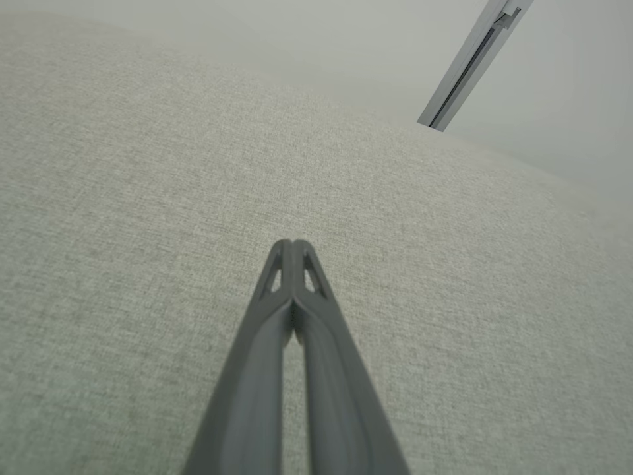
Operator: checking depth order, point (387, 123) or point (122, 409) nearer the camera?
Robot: point (122, 409)
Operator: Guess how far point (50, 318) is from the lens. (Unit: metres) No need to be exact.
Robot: 0.12 m
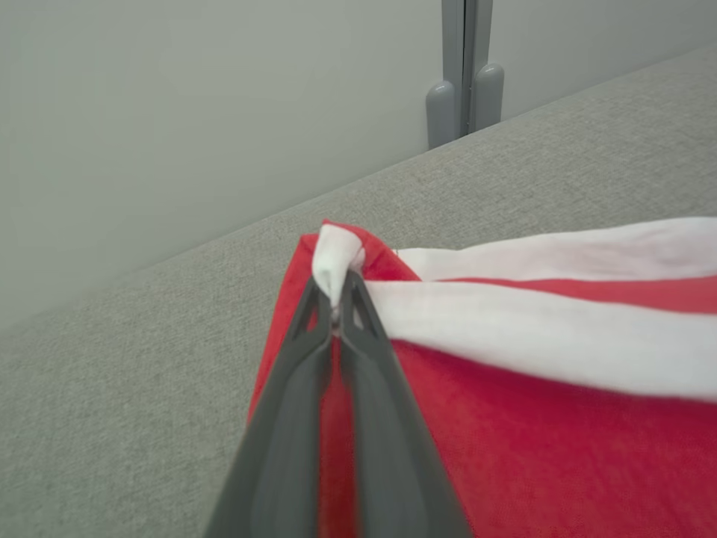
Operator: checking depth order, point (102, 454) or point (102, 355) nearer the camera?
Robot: point (102, 454)
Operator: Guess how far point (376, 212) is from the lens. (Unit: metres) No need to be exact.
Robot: 0.19 m
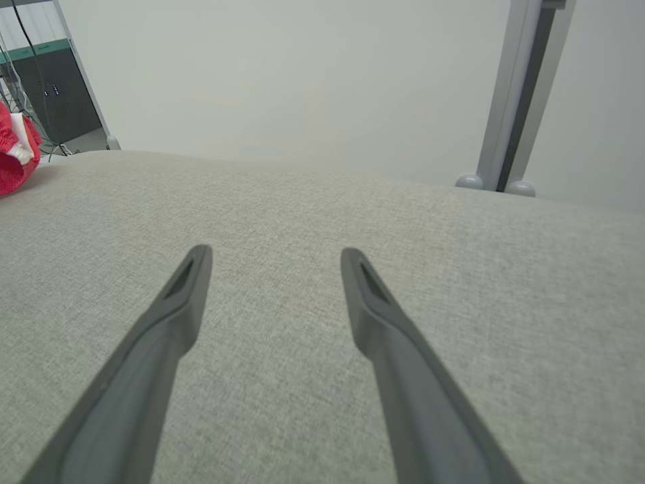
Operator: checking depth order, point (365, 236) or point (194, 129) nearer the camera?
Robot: point (365, 236)
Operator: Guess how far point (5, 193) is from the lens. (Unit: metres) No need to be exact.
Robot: 0.33 m
